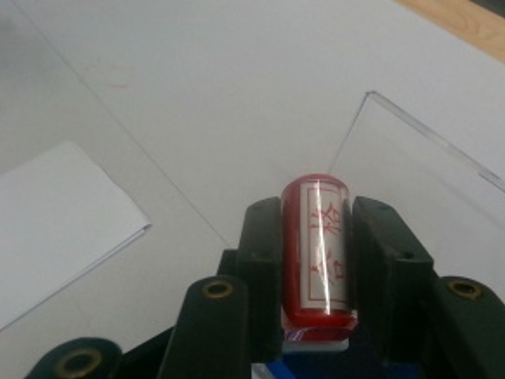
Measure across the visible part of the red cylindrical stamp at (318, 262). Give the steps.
Physical span ≈ 4.1 cm
Endpoints: (317, 174), (319, 339)
Span in pixels = sqrt((319 - 317)^2 + (339 - 174)^2) = 165 px
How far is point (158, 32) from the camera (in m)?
0.358
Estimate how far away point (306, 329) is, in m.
0.086
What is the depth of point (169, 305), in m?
0.223
